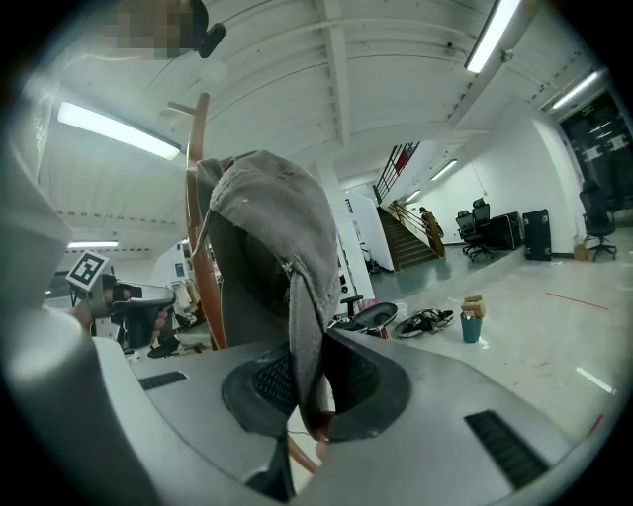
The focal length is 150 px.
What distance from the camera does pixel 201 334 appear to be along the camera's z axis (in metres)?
3.14

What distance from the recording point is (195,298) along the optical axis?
3963mm

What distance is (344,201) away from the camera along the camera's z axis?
6.389ft

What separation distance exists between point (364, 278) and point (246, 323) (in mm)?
1921

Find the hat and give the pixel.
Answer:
(266, 217)

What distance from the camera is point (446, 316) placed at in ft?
4.63

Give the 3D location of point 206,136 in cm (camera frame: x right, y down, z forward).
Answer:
(-129.9, -136.4, 118.2)

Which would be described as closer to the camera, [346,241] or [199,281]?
[199,281]

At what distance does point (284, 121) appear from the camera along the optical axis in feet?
4.66

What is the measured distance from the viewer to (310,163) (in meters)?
2.11

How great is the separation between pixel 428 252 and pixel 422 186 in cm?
219.2

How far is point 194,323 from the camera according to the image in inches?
147.22

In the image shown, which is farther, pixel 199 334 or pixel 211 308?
pixel 199 334

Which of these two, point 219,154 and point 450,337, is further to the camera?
point 219,154

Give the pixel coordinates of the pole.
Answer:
(203, 258)

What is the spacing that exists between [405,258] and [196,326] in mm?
6722

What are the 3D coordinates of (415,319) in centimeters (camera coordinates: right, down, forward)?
(121.0, 80.5, 161.4)

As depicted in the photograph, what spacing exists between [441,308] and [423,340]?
0.70 m

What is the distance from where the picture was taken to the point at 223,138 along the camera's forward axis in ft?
4.36
